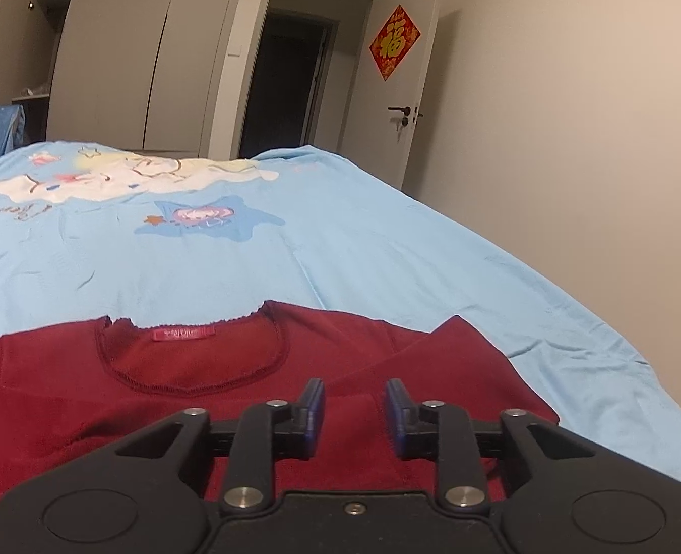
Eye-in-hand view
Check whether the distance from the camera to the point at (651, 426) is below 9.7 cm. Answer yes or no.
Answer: No.
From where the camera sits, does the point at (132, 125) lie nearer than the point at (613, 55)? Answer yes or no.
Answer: No.
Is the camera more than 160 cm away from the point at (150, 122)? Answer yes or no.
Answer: Yes.
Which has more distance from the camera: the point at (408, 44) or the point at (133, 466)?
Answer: That would be the point at (408, 44).
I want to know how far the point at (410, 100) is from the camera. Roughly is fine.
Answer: Roughly 199 cm from the viewpoint.
